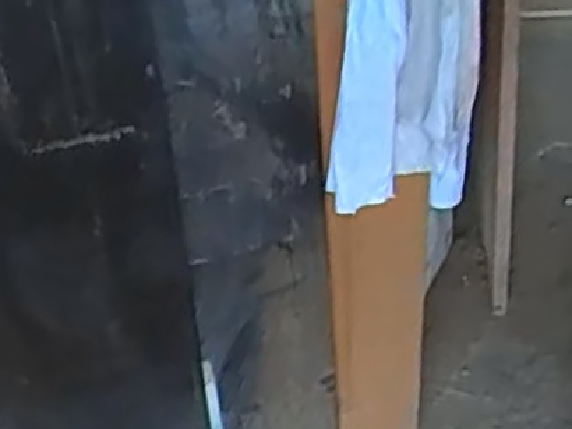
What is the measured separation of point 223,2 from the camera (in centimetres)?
95.3

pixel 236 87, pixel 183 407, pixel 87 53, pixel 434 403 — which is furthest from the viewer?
pixel 434 403

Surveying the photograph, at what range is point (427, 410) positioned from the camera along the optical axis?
1577 mm

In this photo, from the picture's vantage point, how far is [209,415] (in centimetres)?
119.4

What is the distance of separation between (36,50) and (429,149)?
0.453m

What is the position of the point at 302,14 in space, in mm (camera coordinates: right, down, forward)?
(16, -205, 1003)

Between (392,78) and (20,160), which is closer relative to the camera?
(20,160)

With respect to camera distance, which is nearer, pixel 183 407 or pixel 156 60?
pixel 156 60

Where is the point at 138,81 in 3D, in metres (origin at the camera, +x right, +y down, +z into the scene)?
(-0.144, -0.129, 0.941)

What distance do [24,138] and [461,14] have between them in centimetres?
46.6

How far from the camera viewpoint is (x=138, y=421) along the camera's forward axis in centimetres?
116.2

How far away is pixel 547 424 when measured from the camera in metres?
1.563

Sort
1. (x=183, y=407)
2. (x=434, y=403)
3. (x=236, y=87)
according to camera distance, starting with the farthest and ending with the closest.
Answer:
(x=434, y=403) → (x=183, y=407) → (x=236, y=87)

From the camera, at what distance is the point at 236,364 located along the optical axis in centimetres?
116.5

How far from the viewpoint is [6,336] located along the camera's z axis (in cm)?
103.7

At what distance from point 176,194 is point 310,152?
0.530 ft

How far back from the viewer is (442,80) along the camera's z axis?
1.045 metres

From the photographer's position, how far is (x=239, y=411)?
1.208 metres

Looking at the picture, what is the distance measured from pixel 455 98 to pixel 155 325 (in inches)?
16.82

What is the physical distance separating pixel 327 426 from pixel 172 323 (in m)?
0.301

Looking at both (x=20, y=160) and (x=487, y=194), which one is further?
(x=487, y=194)

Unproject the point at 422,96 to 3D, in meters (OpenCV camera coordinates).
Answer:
(0.145, -0.126, 1.049)

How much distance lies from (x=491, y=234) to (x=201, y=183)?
0.783m
